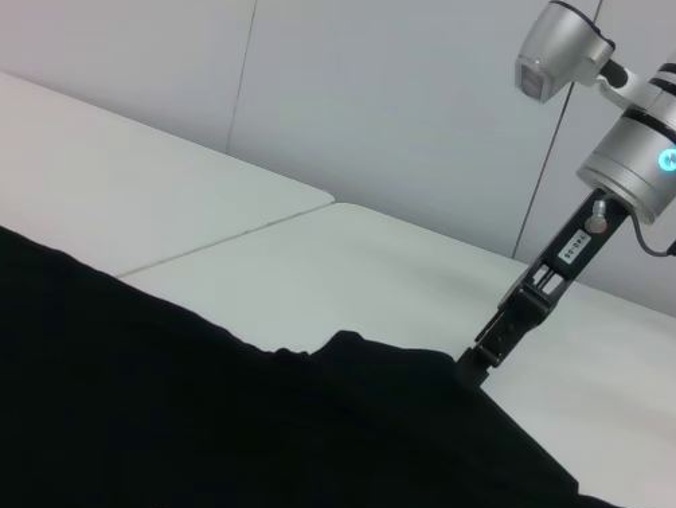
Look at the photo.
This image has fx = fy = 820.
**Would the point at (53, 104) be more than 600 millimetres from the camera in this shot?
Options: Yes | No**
Yes

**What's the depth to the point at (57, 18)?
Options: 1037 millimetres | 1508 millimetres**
1037 millimetres

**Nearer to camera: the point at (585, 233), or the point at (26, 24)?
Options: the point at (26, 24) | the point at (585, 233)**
the point at (585, 233)

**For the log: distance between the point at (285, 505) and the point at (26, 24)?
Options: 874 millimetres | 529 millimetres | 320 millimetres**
874 millimetres

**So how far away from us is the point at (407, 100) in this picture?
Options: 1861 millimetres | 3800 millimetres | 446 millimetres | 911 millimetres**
911 millimetres

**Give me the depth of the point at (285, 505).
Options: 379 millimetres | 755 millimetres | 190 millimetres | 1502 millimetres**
379 millimetres

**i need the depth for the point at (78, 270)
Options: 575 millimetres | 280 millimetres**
575 millimetres

